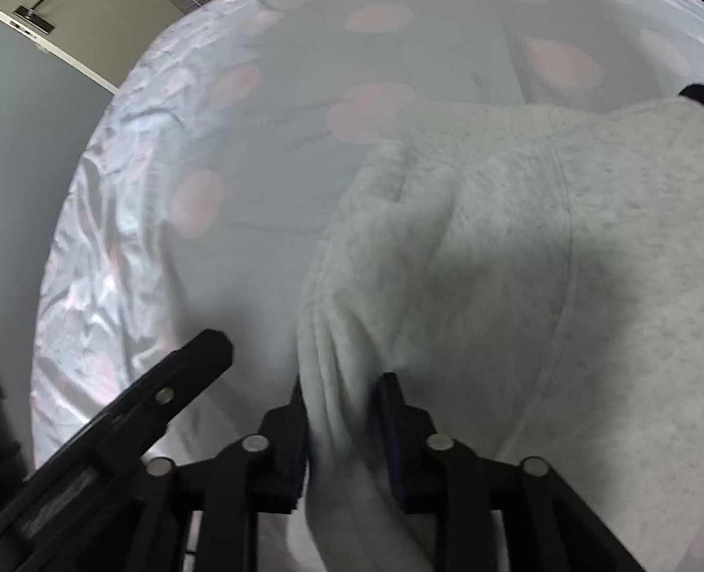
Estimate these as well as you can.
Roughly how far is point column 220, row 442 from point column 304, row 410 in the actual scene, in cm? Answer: Approximately 14.7cm
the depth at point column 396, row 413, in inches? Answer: Approximately 3.6in
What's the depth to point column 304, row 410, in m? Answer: Approximately 0.095m
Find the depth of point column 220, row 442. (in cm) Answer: Approximately 19.7cm
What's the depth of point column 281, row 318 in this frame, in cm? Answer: Approximately 19.9cm
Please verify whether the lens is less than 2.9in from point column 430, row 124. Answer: No
